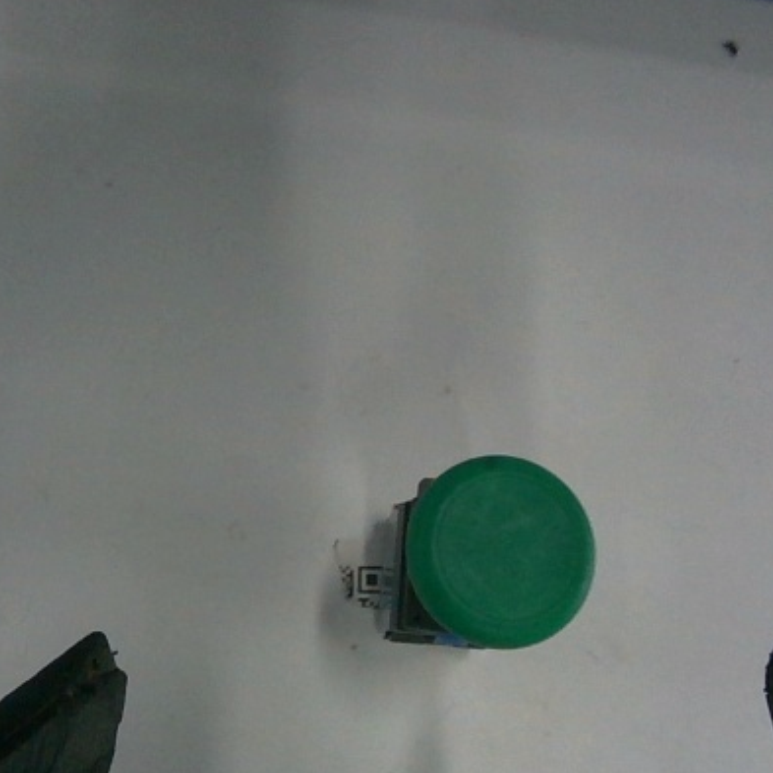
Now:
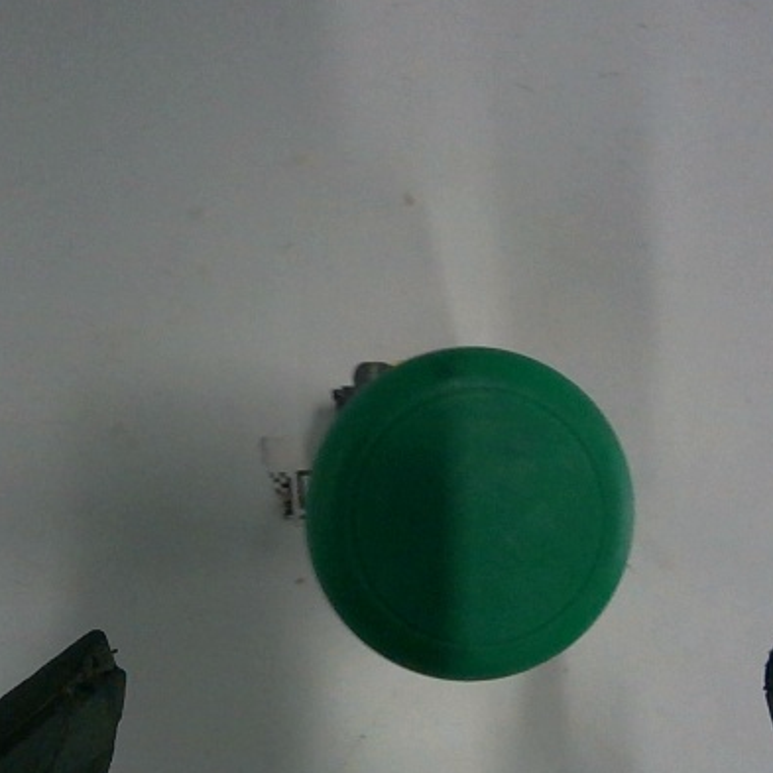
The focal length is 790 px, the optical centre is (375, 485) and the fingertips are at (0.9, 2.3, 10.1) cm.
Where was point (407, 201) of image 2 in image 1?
[446, 390]
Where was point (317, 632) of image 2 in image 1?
[363, 687]
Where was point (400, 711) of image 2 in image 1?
[424, 756]
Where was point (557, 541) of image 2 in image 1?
[551, 564]
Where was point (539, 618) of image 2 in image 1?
[541, 606]
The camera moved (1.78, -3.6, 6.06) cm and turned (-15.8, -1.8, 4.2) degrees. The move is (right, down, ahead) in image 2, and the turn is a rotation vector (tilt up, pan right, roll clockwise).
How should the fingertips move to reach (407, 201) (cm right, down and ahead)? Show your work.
In image 1: (446, 390)
Lens distortion: small
With the camera's turn undone = (446, 390) rotated by (15.8, 1.8, -4.2) degrees = (461, 148)
Disparity in x = 461 − 407 = 54 px
Pixels from centre = 461 − 375 = 86 px
Depth = (focal length × move right − pixels from centre × move ahead) / disparity = (790 × 1.78 − 86 × 6.06) / 54 = (1406.2 − 521.16) / 54 = 885.04 / 54 = 16.4 cm
Right of the camera = (x − centre x) × depth / focal length = (407 − 375) × 16.4 / 790 = 0.7 cm
Down from the camera = (y − centre y) × depth / focal length = (201 − 485) × 16.4 / 790 = -5.9 cm
From the fingertips = (right, down, depth) − fingertips = (0.7, -5.9, 16.4) − (0.9, 2.3, 10.1) = (-0.2, -8.2, 6.3) cm
Between the fingers? no
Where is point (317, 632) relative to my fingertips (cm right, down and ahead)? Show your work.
In image 1: (363, 687)
Lens distortion: small
With the camera's turn undone = (363, 687) rotated by (15.8, 1.8, -4.2) degrees = (394, 465)
Disparity in y = 465 − 632 = -167 px
Pixels from centre = 465 − 485 = -20 px
Depth = (focal length × move down − pixels from centre × move ahead) / disparity = (790 × (-3.6) − (-20) × 6.06) / (-167) = (-2844 − (-121.2)) / (-167) = -2722.8 / (-167) = 16.3 cm
Right of the camera = (x − centre x) × depth / focal length = (317 − 375) × 16.3 / 790 = -1.2 cm
Down from the camera = (y − centre y) × depth / focal length = (632 − 485) × 16.3 / 790 = 3.0 cm
From the fingertips = (right, down, depth) − fingertips = (-1.2, 3.0, 16.3) − (0.9, 2.3, 10.1) = (-2.1, 0.7, 6.2) cm
Between the fingers? no
